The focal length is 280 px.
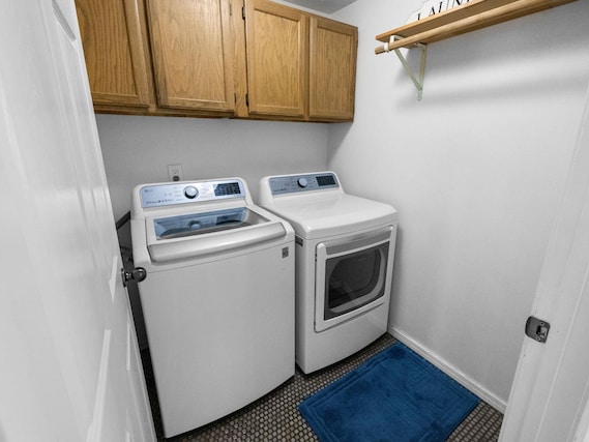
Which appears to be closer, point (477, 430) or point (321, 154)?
point (477, 430)

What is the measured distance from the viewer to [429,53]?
151 cm

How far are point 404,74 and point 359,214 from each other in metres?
0.89

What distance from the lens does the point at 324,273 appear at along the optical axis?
4.91ft

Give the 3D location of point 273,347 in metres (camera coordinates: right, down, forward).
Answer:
(-0.11, 0.68, 1.51)

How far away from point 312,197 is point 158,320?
1200 millimetres

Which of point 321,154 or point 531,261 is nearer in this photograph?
point 531,261

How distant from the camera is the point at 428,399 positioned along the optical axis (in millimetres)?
1538

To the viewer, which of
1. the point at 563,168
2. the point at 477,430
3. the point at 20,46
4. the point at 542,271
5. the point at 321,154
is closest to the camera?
the point at 20,46

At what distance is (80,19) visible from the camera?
1135 millimetres

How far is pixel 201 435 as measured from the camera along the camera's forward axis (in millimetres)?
1421

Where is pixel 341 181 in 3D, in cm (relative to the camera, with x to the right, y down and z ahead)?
(39, -32, 227)

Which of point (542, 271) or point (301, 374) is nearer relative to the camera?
point (542, 271)

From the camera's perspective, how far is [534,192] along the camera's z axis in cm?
122

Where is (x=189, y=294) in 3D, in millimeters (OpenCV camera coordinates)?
(-437, 310, 1201)

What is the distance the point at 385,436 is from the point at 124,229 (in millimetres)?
1835

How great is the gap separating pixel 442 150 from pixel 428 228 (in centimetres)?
47

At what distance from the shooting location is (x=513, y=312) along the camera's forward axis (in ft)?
4.46

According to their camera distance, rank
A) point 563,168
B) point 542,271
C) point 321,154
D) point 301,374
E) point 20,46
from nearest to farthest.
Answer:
point 20,46 → point 542,271 → point 563,168 → point 301,374 → point 321,154

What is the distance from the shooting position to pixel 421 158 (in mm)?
1640

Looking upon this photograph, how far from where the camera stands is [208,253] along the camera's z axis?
1.19 meters

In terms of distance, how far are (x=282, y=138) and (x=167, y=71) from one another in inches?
37.2

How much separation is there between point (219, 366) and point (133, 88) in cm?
136
